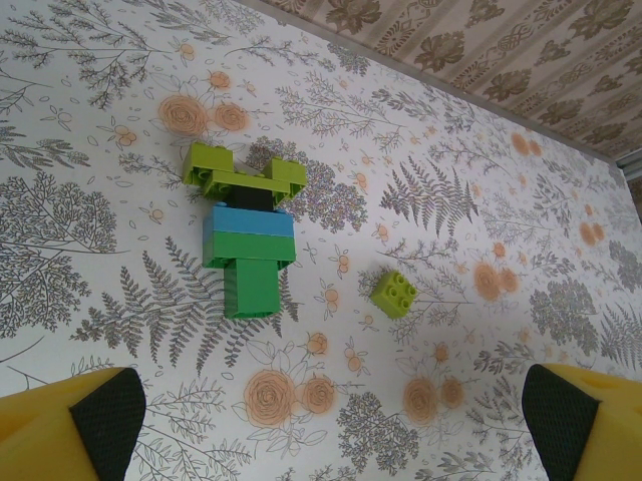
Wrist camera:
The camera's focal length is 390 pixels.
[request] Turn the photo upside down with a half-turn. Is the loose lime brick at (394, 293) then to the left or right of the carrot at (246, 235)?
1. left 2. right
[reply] 1
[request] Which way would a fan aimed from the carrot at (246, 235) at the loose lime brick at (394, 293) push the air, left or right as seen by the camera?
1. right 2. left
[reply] 1
